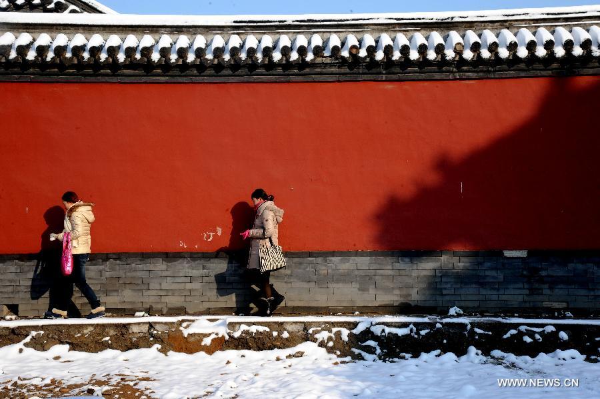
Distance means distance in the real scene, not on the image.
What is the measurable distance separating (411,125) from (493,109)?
102cm

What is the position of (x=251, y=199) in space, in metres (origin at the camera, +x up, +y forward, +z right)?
(0.00, 6.53, -0.61)

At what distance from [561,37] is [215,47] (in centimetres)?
419

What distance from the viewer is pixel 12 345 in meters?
5.62

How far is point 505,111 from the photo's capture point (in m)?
6.41

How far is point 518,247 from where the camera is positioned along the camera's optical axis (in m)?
6.37

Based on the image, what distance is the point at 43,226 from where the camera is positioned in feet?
21.3

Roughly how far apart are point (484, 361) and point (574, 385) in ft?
2.96

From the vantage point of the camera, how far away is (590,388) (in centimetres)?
447

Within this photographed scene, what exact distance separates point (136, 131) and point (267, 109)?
1677 millimetres

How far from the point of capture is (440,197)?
6449 millimetres

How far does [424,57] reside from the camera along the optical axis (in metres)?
6.31

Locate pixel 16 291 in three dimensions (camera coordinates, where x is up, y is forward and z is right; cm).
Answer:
(-116, 647, -355)

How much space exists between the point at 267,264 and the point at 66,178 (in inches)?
110

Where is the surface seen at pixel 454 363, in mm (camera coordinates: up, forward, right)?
(-1668, 5262, 1573)

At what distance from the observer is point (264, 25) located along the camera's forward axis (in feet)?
21.6

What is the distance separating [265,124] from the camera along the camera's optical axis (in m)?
6.54

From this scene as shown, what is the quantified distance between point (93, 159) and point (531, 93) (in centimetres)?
552
